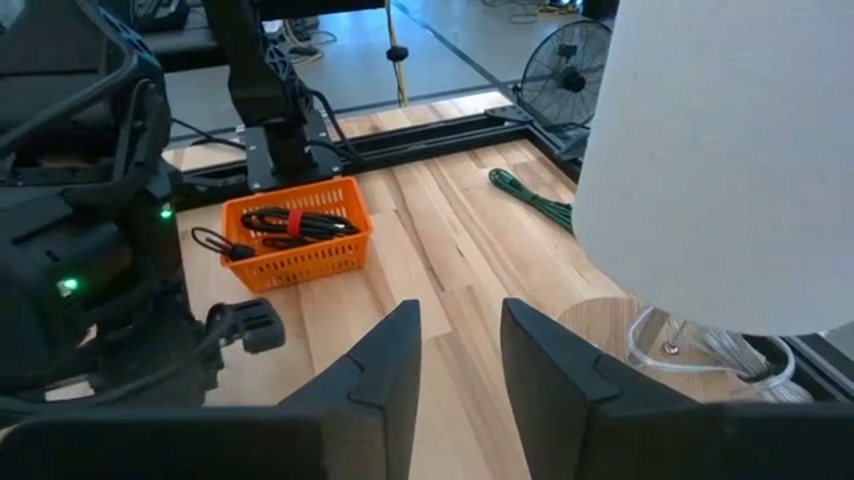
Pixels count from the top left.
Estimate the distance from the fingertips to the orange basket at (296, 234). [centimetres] 39.4 cm
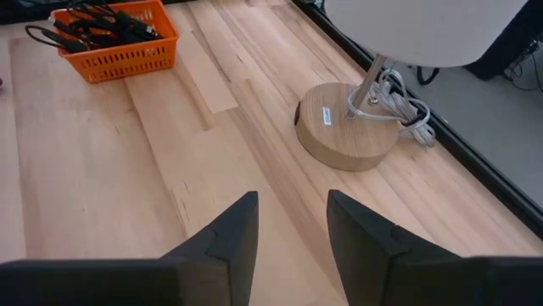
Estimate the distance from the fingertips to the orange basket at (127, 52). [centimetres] 37.1 cm
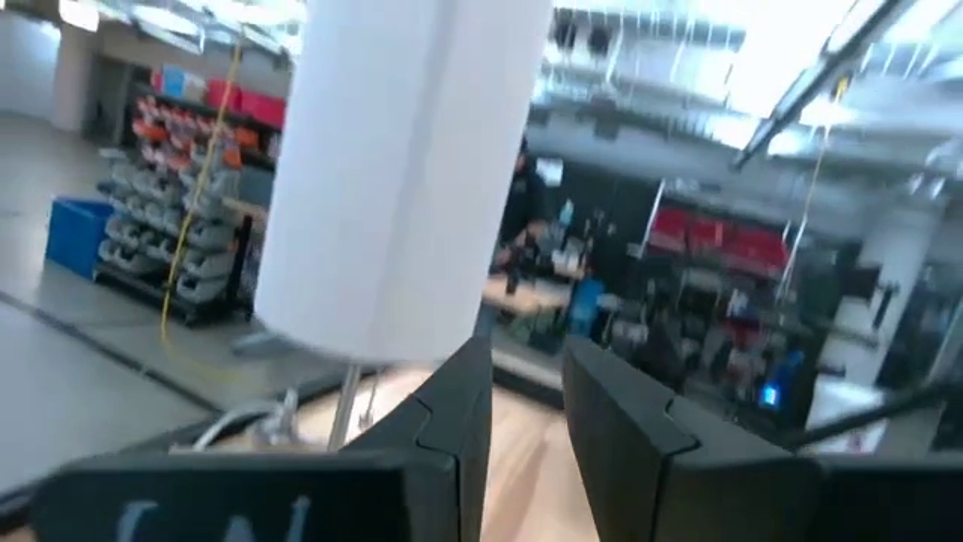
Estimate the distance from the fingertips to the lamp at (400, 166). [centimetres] 19.5 cm
